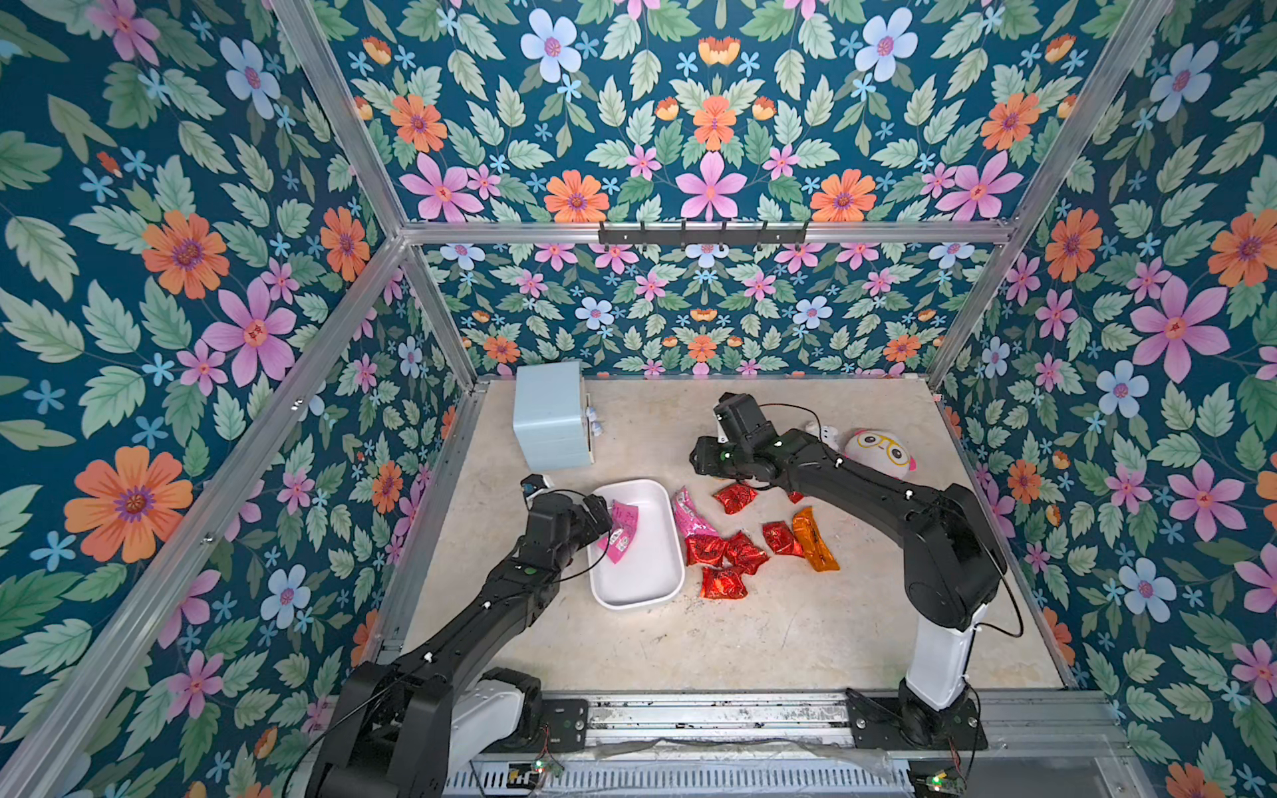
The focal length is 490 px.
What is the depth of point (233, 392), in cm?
62.6
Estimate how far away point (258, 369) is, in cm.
66.2
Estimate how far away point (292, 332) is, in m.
0.720
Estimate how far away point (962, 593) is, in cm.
49.9
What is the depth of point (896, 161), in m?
0.864
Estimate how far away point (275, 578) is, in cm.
68.8
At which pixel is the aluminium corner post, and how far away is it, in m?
(1045, 199), 0.884 m
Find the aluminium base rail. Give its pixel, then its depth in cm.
(644, 743), 73.4 cm
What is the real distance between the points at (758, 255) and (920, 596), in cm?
73.3
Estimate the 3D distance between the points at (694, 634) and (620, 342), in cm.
67.5
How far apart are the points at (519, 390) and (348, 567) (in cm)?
42.7
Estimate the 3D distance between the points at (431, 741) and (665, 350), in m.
0.926
